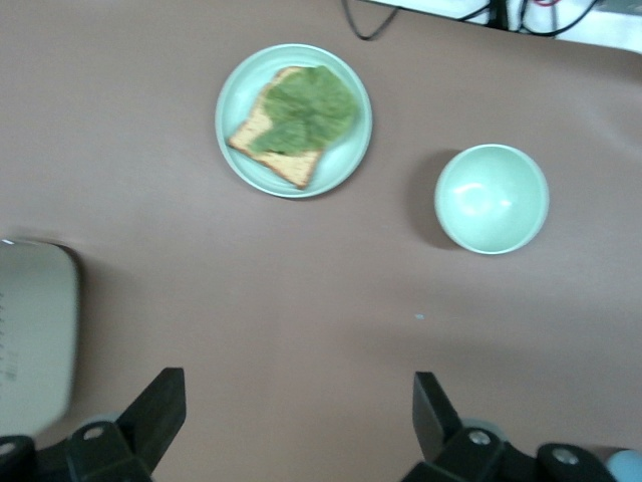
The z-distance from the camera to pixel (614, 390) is 0.53 m.
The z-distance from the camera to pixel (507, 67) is 0.52 m.
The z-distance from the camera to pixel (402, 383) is 0.54 m.
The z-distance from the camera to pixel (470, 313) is 0.53 m.
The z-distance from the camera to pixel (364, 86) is 0.53 m.
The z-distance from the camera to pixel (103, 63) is 0.53 m.
